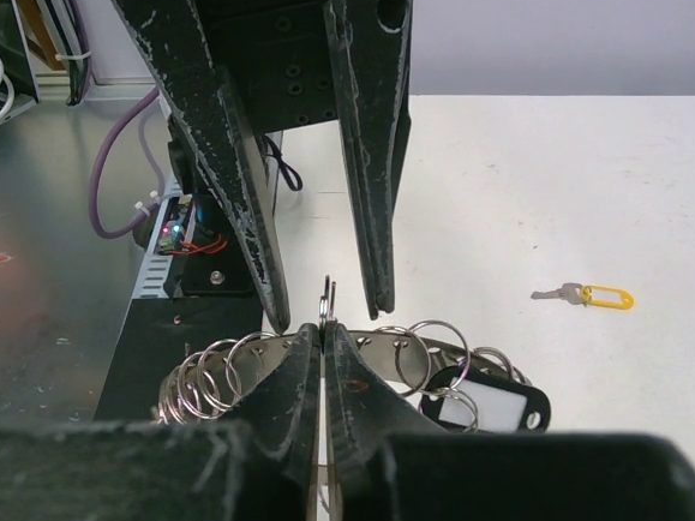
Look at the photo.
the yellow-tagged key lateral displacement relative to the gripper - right: 0.270 meters
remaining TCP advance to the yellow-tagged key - 0.209 meters
